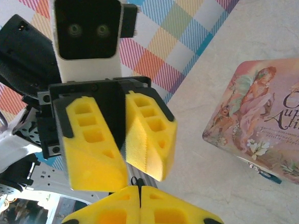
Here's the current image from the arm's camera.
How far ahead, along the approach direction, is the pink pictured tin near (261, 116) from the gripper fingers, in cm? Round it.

about 22 cm

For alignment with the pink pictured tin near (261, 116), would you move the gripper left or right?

right

